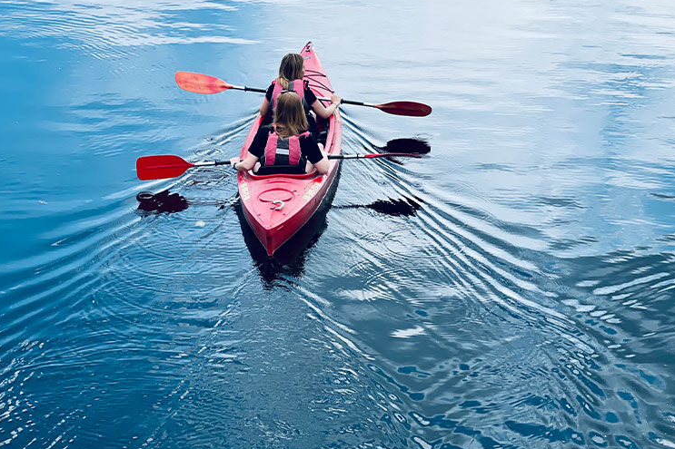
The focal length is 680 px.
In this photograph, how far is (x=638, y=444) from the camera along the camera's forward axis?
518cm

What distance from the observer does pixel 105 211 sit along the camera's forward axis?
8.35 m

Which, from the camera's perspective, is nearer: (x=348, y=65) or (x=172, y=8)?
(x=348, y=65)

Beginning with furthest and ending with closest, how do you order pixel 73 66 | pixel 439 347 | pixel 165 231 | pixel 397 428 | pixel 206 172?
pixel 73 66 → pixel 206 172 → pixel 165 231 → pixel 439 347 → pixel 397 428

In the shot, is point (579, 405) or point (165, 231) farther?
point (165, 231)

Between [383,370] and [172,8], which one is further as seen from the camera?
[172,8]

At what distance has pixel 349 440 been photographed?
5098 mm

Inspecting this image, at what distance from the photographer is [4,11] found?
54.1 ft

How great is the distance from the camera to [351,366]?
582 centimetres

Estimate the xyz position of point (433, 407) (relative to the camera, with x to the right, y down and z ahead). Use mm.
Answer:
(750, 1435, 5448)

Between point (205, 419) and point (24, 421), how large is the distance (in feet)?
4.45

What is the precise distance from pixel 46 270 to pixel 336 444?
371cm

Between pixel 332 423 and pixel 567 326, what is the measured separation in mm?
2539

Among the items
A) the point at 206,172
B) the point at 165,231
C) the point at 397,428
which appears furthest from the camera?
the point at 206,172

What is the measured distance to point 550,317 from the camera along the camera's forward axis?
21.5 feet

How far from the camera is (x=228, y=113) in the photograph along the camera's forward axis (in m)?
12.1

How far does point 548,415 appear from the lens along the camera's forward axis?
17.8 feet

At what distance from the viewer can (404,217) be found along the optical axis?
8478 millimetres

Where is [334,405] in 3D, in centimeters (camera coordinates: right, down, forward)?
(-2, 141, 539)

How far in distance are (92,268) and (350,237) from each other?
291 cm

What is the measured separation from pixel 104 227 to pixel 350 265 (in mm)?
2931

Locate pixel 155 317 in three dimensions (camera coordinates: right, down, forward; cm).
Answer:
(-170, 86, 634)

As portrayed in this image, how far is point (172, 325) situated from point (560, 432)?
133 inches
